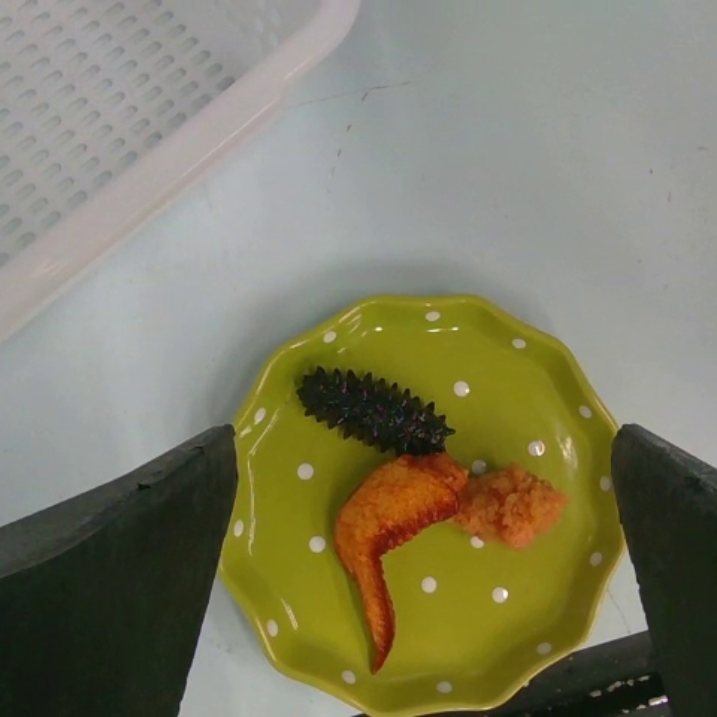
[request] How far to the side of the end effector does the white perforated basket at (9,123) lie? (Unit: mm) Tell me briefly.
[reply] Probably 207 mm to the left.
[request] how far to the plate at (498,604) from the fingertips
(Unit: mm) Tell me briefly.
[reply] About 192 mm.
[request] Is the white perforated basket beyond where the jaws end up after a 450 mm advance along their pointing direction? Write 1 for yes and 0 for no.
[reply] 0
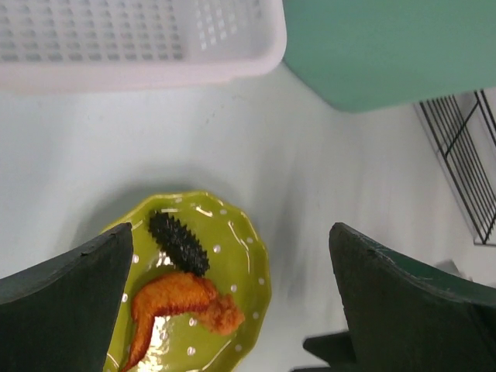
[request] How far to the side of the end effector does the white perforated basket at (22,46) lie? (Unit: mm) Tell me briefly.
[reply] Probably 164 mm to the left.
[request] how far to the plate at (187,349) from the fingertips
(Unit: mm) Tell me briefly.
[reply] About 225 mm.
[request] Is the white perforated basket beyond where the jaws end up after a 100 mm advance along their pointing direction? Write 1 for yes and 0 for no.
[reply] 1
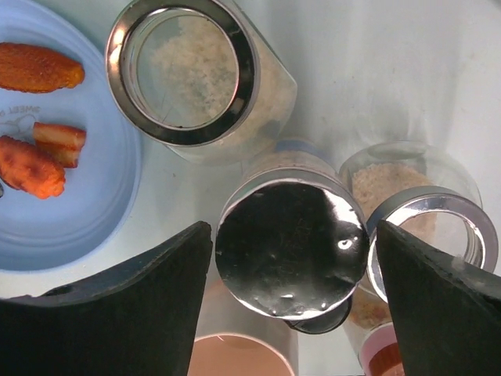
[request] How far to the side of the end effector does the blue plate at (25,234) lie? (Unit: mm) Tell me briefly.
[reply] Probably 218 mm to the left.
[request] how far to the jar at (290,235) from the fingertips
(Unit: mm) Tell me briefly.
[reply] About 32 mm.
[request] Is the blue plate beyond where the jaws end up after a 30 mm advance along their pointing direction? Write 1 for yes and 0 for no.
[reply] 1
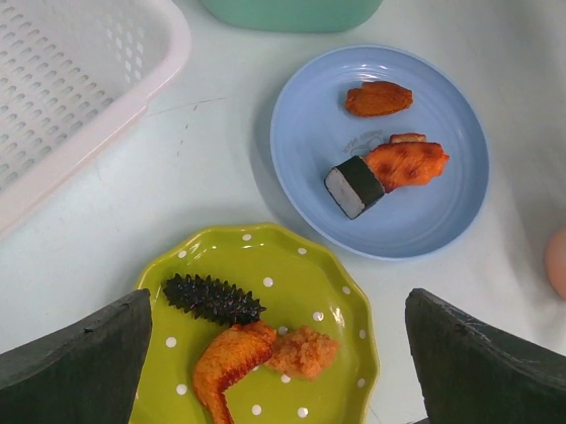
[request] How far to the side of the end effector does the green plate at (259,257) lie? (Unit: mm) Tell me briefly.
[reply] Probably 16 mm to the left.
[request] Is the green plate beyond where the jaws end up after a 250 mm advance along their pointing direction? Write 1 for yes and 0 for no.
[reply] 0
